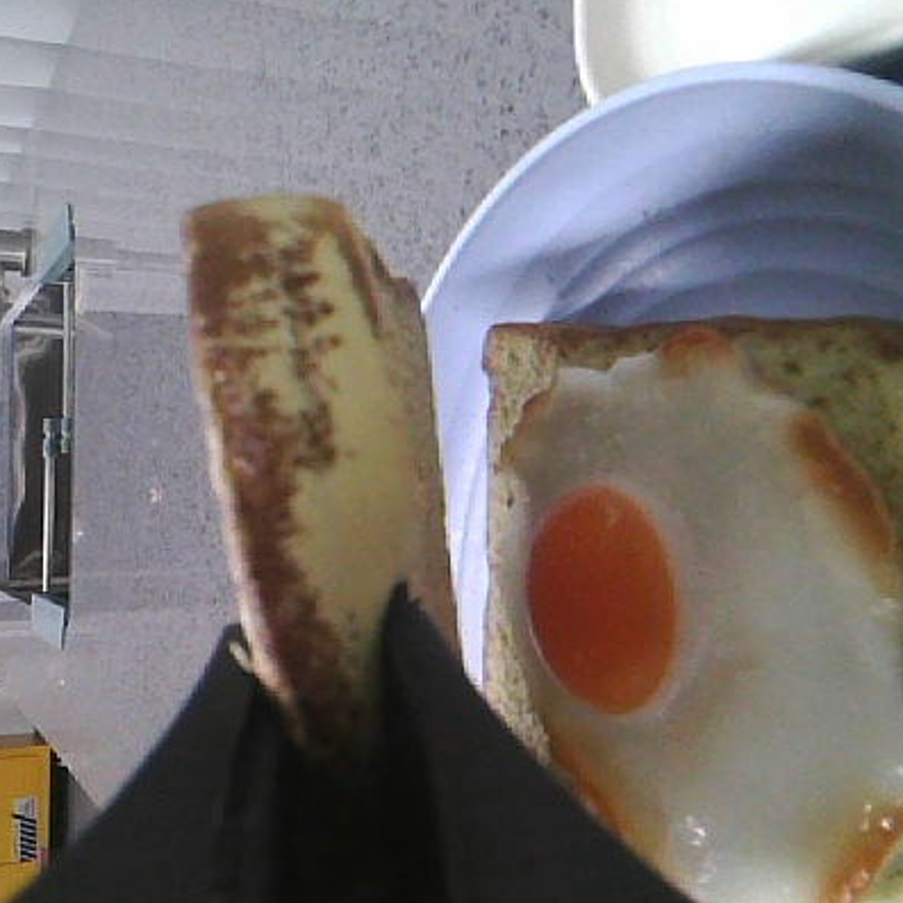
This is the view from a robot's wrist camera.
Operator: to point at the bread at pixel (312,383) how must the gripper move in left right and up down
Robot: Shift it 0.3 centimetres to the left and 3.5 centimetres up.
